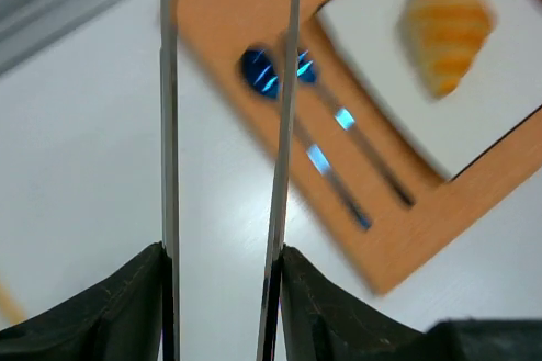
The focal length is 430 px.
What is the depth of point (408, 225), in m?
0.42
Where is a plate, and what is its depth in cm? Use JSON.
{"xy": [529, 57], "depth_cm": 43.8}
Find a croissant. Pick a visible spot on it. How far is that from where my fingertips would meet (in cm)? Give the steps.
Where the fingertips would meet: at (222, 254), depth: about 14.9 cm
Croissant: at (449, 22), depth: about 40.1 cm
Ahead = object depth - fingertip depth = 40.1 - 14.9 = 25.2 cm
Right of the fingertips: about 20.2 cm
Down from the fingertips: about -18.7 cm
Straight-line distance = sqrt(ahead^2 + right^2 + down^2) = sqrt(25.2^2 + 20.2^2 + (-18.7)^2) = 37.3 cm
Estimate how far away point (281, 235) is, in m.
0.40
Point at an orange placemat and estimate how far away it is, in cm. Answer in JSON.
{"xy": [234, 2], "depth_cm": 41.9}
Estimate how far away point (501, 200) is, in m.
0.44
